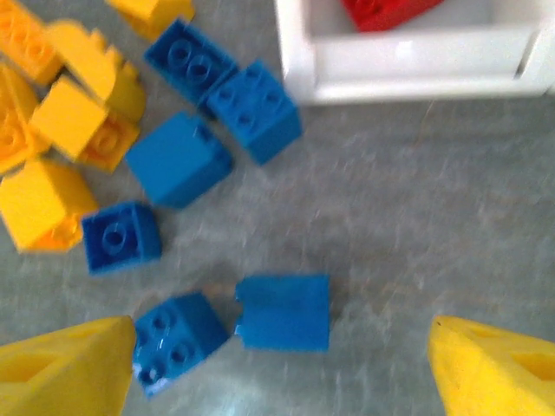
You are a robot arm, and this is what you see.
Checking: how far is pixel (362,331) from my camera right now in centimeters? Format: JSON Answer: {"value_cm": 17.3}
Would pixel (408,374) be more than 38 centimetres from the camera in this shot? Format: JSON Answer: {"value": false}
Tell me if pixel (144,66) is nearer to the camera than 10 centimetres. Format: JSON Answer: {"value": false}
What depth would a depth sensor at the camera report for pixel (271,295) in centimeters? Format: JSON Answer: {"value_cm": 15.2}
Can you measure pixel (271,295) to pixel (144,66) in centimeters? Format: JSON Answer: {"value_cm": 16.6}
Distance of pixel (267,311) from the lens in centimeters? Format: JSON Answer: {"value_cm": 15.1}
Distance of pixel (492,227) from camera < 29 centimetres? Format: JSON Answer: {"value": true}
